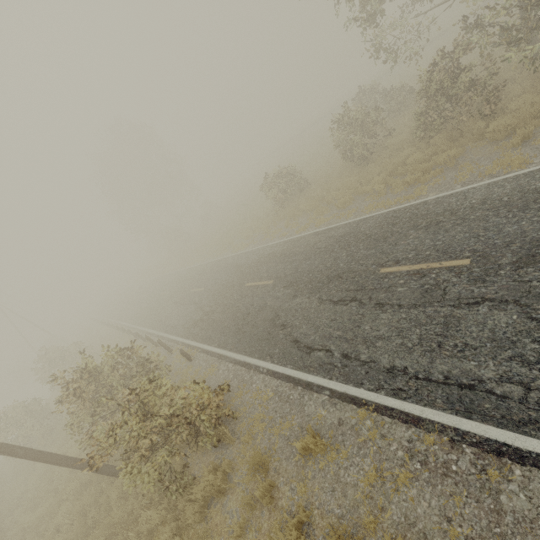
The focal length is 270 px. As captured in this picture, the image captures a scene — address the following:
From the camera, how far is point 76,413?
891 centimetres

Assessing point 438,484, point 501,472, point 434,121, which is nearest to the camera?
point 501,472

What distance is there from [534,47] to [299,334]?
12.1 meters

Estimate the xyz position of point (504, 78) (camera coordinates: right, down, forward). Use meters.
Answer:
(10.83, -8.88, 12.49)

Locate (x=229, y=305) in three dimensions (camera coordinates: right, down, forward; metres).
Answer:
(-2.02, 1.73, 13.31)

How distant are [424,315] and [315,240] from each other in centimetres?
708

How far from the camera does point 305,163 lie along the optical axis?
2636cm

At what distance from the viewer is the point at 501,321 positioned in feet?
16.1

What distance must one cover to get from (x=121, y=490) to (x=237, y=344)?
5489 millimetres

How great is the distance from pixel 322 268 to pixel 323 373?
4.41 meters

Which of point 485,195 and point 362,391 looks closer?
point 362,391

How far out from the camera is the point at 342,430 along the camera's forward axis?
18.2ft

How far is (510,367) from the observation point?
436cm

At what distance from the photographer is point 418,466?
4.35 m

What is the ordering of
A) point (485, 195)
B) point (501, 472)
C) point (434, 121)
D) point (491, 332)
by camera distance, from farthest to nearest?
point (434, 121), point (485, 195), point (491, 332), point (501, 472)

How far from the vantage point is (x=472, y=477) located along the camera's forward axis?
388 cm

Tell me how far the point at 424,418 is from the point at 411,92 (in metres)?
20.9

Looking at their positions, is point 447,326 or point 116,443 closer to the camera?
point 447,326

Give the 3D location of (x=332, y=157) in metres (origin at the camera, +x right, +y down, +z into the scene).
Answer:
(5.16, -9.37, 22.45)

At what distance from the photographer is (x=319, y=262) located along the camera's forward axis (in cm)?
1070

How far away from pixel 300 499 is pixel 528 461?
3.66m

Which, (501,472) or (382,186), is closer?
(501,472)

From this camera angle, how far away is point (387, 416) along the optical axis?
16.9ft
